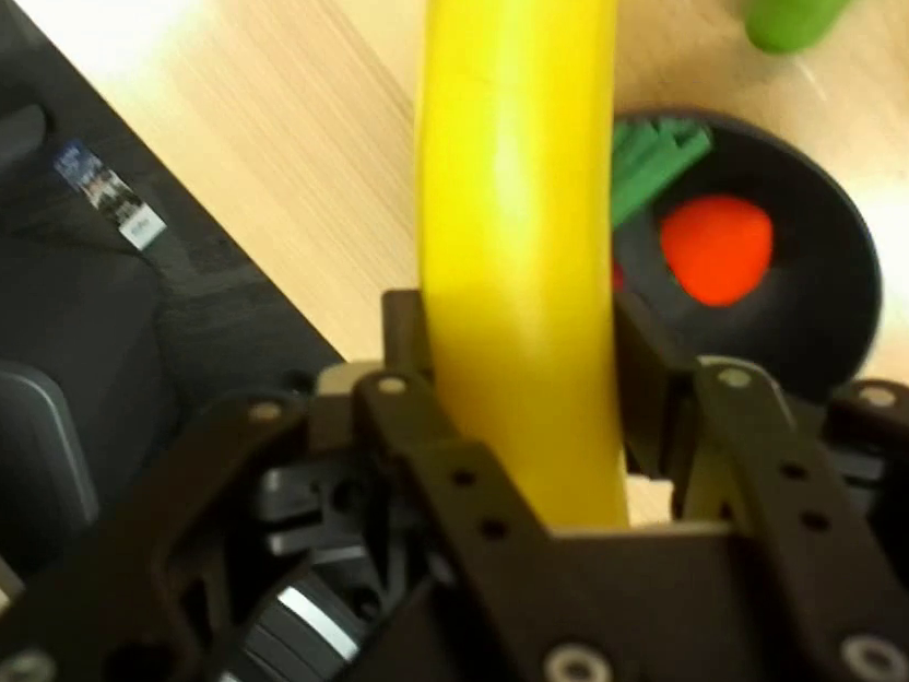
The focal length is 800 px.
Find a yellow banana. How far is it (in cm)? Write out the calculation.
Position in the image: (521, 145)
Edge pixels: (417, 229), (610, 228)
Size in pixels = sqrt((610 - 417)**2 + (229 - 228)**2) = 193 px
Physical size ~ 3.5 cm
Depth = focal length * physical size / size in pixels = 800 * 3.5 / 193 = 14.5 cm
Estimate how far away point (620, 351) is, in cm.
15.3
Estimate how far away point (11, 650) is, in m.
0.076
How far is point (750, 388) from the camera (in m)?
0.119
